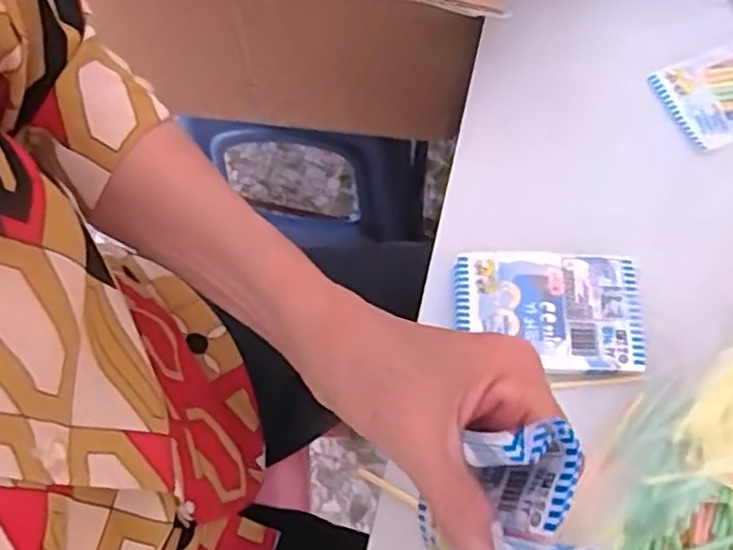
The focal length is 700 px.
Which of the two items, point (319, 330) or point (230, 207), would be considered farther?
point (230, 207)

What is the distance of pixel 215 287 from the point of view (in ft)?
1.050

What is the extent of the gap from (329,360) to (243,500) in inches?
8.84

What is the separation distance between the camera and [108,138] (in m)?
0.325

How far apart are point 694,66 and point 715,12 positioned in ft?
0.209

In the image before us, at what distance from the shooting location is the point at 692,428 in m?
0.370

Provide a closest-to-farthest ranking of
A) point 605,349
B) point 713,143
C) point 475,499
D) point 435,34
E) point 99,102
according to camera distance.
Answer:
point 475,499 → point 99,102 → point 605,349 → point 713,143 → point 435,34

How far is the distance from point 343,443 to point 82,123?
0.819 metres

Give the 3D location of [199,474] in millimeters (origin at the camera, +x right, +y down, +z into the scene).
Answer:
(-101, 120, 423)

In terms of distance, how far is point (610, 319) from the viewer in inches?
16.16

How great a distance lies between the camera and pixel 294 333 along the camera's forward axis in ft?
0.951

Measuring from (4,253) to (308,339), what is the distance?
0.115m

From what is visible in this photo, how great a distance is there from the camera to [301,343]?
0.943 ft

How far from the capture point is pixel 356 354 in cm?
26.6

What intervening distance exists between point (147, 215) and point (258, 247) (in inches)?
2.35

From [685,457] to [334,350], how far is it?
0.211 meters

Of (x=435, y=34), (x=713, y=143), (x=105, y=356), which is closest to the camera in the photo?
(x=105, y=356)

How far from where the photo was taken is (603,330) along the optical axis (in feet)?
1.340

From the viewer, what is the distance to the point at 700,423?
1.212 ft

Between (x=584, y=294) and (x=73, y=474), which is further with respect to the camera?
(x=584, y=294)

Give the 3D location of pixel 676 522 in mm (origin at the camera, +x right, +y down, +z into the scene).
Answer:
(156, 124, 355)

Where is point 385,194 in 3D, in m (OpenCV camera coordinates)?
(0.025, -0.109, 0.954)

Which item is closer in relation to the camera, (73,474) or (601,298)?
(73,474)
